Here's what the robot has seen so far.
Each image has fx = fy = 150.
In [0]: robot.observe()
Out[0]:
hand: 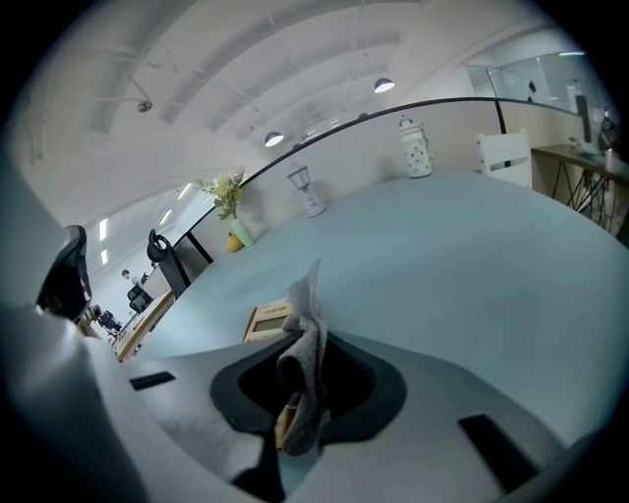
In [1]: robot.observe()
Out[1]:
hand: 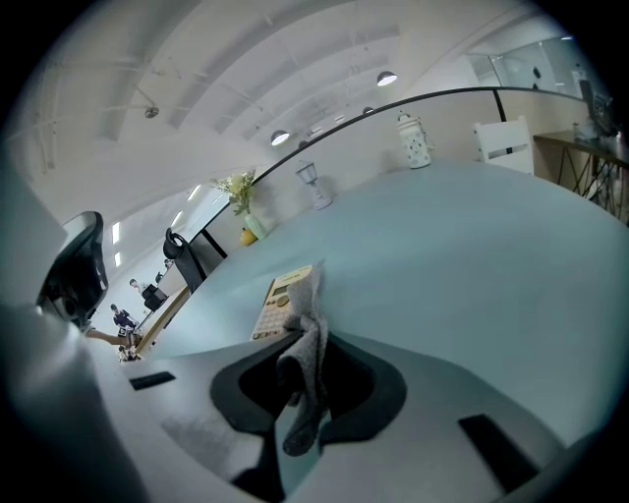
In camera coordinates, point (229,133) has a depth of 3203 mm.
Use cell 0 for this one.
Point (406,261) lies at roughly 160 mm from the camera.
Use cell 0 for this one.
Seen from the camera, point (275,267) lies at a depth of 304 mm.
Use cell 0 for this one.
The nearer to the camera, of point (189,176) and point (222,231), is point (222,231).
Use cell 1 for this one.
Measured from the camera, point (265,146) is 4724 mm away.
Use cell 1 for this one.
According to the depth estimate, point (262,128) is 3767 mm from the camera.
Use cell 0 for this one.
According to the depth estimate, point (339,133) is 446 mm from the camera.
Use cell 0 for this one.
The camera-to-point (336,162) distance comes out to 503 mm.
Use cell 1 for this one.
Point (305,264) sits 256 mm from the camera.
